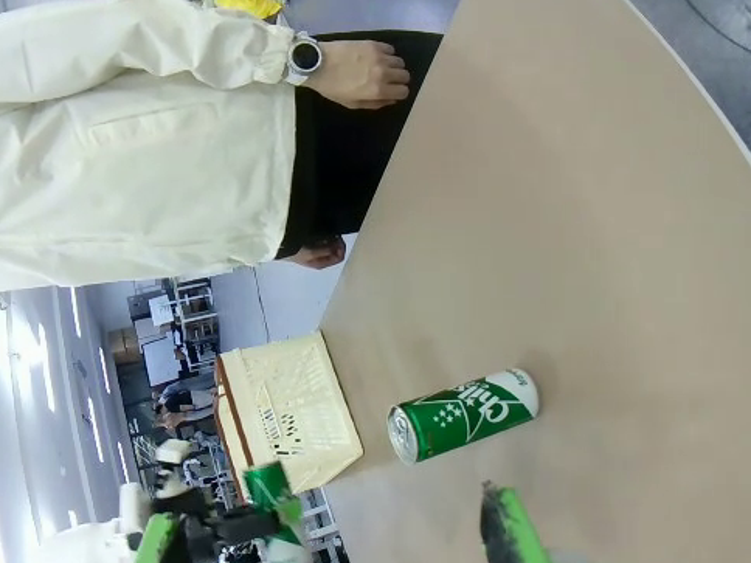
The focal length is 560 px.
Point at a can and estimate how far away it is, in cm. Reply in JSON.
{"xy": [429, 425], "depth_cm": 45.0}
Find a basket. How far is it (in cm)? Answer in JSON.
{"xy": [284, 413], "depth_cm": 98.0}
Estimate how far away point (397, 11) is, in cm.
201.4
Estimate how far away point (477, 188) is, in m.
0.506
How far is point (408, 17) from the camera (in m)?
1.957
